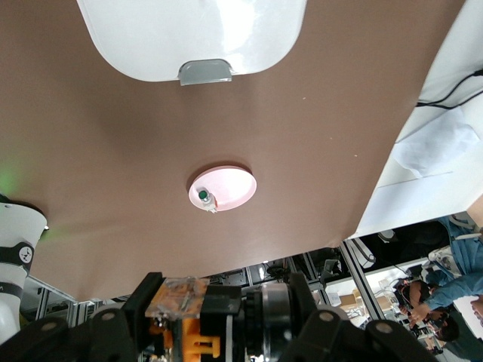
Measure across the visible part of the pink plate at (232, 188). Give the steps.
True span ≈ 18.2 cm
Edge pixels: (189, 188), (256, 188)
Span in the image = 256 − 189 = 67 px
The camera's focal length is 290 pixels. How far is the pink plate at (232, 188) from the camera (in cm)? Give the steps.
Distance = focal length × true span / span in the image = 290 × 18.2 / 67 = 78.8 cm
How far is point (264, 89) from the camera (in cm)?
58.5
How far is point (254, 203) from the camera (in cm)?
90.6
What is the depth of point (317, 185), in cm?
90.5
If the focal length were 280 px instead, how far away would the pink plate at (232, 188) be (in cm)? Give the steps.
Distance = focal length × true span / span in the image = 280 × 18.2 / 67 = 76.1 cm
